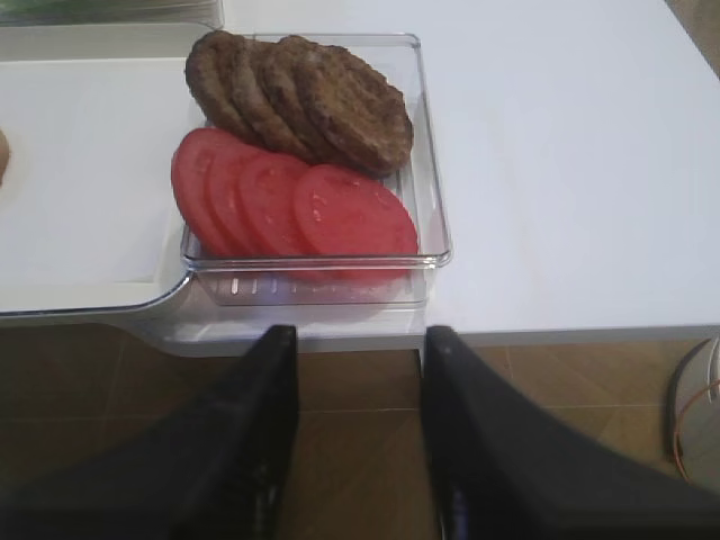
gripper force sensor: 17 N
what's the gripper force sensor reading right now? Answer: 17 N
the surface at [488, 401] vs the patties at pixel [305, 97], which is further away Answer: The patties at pixel [305, 97].
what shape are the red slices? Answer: they're round.
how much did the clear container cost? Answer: i can't tell its price from a photo.
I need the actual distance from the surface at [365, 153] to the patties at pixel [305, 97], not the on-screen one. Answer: 1.8 inches.
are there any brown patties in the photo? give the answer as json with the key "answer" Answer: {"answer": "yes"}
